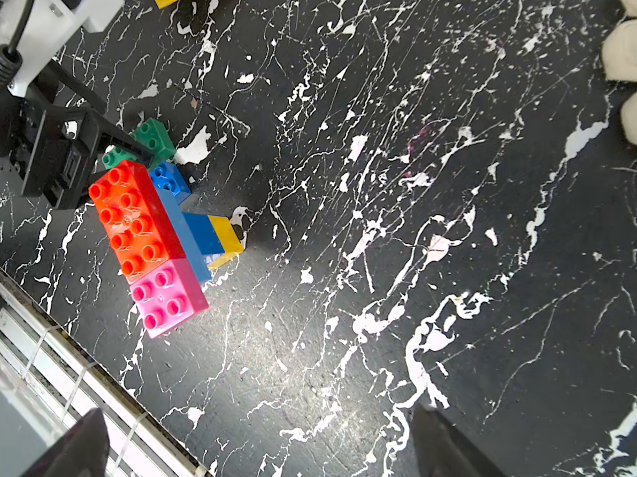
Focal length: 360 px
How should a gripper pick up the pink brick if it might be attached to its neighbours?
Grip it firmly by its flat sides and lift slowly, watching whether the bricks next to it come along.

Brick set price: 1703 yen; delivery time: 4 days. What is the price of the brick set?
The brick set costs 1703 yen.

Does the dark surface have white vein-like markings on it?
Yes, it does.

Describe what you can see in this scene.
A group of colourful toy bricks, including red, pink, blue, green and yellow ones, sits on the left beside a black gripper. They are on a black surface with white marble-like veins. A white wire rack or grid runs along the lower left, and some pale objects are partly visible at the upper right.

What's the distance to the red brick seen at (131, 220) from the camera position?
Approx. 0.198 m.

